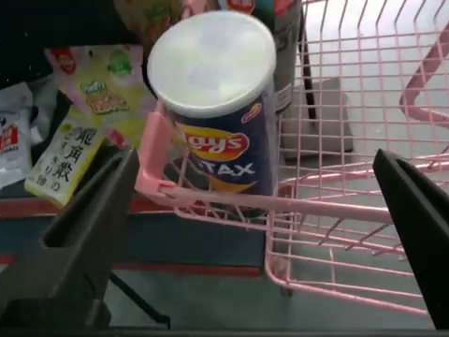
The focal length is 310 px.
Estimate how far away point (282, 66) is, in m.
0.322
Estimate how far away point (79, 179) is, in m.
0.544
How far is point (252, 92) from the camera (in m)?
0.151
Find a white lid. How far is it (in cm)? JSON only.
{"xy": [212, 55], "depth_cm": 16.1}
